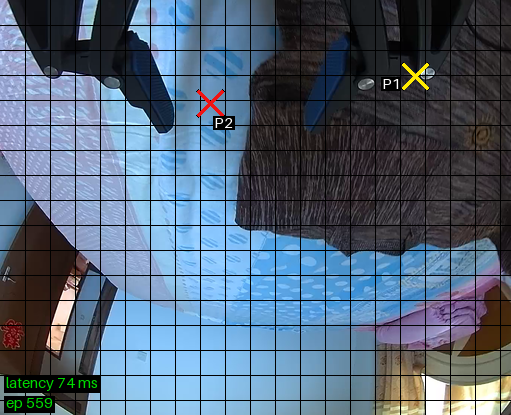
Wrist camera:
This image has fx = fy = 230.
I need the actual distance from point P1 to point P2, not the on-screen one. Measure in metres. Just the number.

0.176

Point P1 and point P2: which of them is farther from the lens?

point P2

